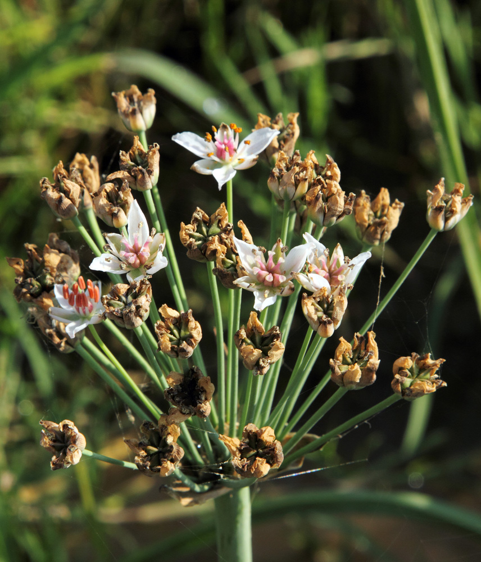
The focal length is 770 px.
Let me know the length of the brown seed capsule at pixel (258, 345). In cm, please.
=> 1.4 cm.
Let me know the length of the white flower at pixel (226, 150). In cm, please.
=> 2.7 cm.
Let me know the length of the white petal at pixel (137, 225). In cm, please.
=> 1.1 cm.
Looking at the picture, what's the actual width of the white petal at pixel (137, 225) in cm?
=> 0.5 cm.
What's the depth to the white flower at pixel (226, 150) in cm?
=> 19.7 cm.
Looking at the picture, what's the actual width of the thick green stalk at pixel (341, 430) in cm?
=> 0.2 cm.
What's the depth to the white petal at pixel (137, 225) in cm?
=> 18.4 cm.
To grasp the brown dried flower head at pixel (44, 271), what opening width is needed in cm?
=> 1.5 cm.
